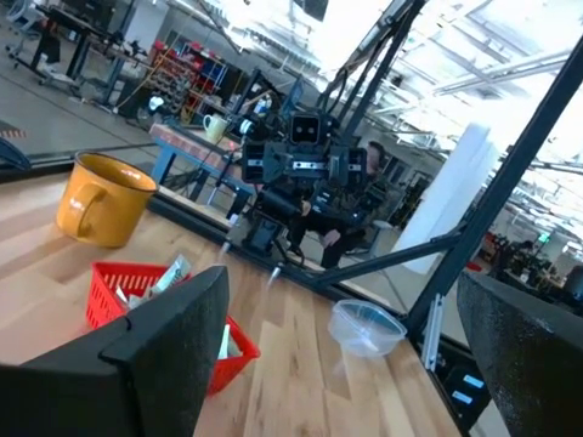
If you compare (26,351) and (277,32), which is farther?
(277,32)

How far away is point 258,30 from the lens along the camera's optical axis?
4450mm

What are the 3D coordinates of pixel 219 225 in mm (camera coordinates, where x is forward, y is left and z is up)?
(820, 147, -14)

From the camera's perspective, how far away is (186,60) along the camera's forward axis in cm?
460.3

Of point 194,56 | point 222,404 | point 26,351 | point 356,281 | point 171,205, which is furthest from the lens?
point 194,56

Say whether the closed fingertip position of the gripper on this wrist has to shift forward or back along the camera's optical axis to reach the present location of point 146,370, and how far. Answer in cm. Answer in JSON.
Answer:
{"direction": "back", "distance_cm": 3.9}

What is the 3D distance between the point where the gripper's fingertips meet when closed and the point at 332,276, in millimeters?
709

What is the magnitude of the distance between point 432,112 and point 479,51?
80.3cm

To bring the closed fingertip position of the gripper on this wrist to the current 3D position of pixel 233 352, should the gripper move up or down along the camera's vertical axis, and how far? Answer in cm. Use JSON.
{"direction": "down", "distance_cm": 10.9}

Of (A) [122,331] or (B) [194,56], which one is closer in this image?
(A) [122,331]

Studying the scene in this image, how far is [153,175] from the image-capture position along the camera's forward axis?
6.172ft

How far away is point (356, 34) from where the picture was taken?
420.9cm

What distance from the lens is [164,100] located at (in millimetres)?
4651

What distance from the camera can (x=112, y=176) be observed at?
576mm

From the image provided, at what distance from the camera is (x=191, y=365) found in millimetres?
88

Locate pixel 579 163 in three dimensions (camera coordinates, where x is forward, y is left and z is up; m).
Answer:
(3.972, -3.055, 0.586)

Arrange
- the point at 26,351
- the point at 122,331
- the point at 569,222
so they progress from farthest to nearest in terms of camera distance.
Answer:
1. the point at 569,222
2. the point at 26,351
3. the point at 122,331

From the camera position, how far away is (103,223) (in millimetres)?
519

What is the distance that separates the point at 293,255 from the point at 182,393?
0.762 metres

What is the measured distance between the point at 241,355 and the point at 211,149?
1620mm

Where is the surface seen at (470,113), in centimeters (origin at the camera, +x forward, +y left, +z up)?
(442.4, -206.7, 121.2)

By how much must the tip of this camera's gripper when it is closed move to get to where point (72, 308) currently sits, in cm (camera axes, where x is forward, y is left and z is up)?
(28.9, 23.2, -6.9)

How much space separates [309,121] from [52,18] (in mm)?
4769

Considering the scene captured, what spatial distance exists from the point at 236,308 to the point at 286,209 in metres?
0.245

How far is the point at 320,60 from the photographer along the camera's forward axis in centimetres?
439.3

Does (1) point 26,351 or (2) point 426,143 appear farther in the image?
(2) point 426,143

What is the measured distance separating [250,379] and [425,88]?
4.705m
